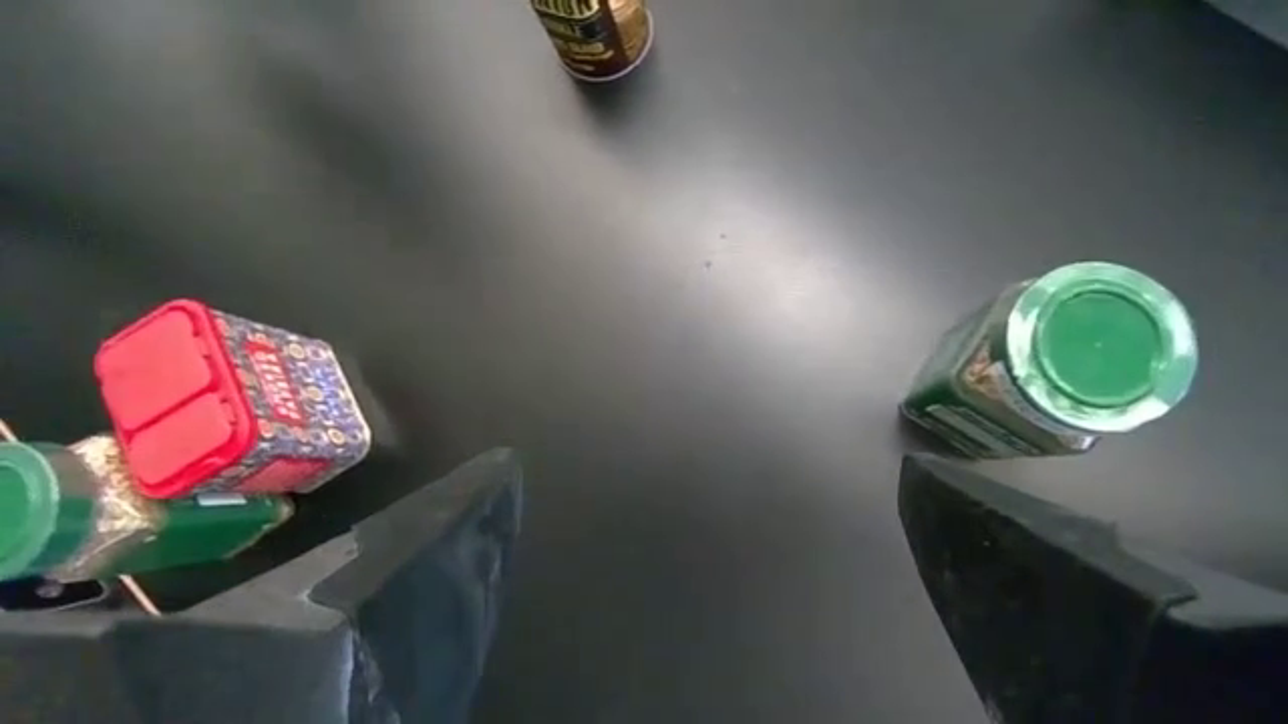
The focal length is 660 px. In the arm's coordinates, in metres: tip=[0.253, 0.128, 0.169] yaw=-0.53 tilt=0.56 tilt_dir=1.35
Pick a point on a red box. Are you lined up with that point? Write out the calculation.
Red box: pixel (234, 413)
Spot straight below the gripper: (752, 479)
Error right in the image ≈ -0.184 m
Error up in the image ≈ 0.022 m
Image right, in the arm's axes = (cos(yaw), sin(yaw)) = (cos(-0.53), sin(-0.53)) = (0.863, -0.506)
Image up, in the arm's axes = (-sin(yaw), cos(yaw)) = (0.506, 0.863)
Move = error right · image right + error up · image up = -0.184 · (0.863, -0.506) + 0.022 · (0.506, 0.863) = (-0.148, 0.112) m
Target = tip + move = (0.253, 0.128) + (-0.148, 0.112) = (0.105, 0.240) m
Distance to move = √((-0.148)² + 0.112²) = 0.186 m
Lined up (within 0.02 m)? 0.186 ≥ 0.02, so no
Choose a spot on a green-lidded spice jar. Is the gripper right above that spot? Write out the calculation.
Green-lidded spice jar: pixel (1067, 365)
Spot straight below the gripper: (752, 479)
Error right in the image ≈ 0.084 m
Error up in the image ≈ 0.028 m
Image right, in the arm's axes = (cos(yaw), sin(yaw)) = (cos(-0.53), sin(-0.53)) = (0.863, -0.506)
Image up, in the arm's axes = (-sin(yaw), cos(yaw)) = (0.506, 0.863)
Move = error right · image right + error up · image up = 0.084 · (0.863, -0.506) + 0.028 · (0.506, 0.863) = (0.087, -0.018) m
Target = tip + move = (0.253, 0.128) + (0.087, -0.018) = (0.340, 0.110) m
Distance to move = √(0.087² + (-0.018)²) = 0.089 m
Lined up (within 0.02 m)? 0.089 ≥ 0.02, so no
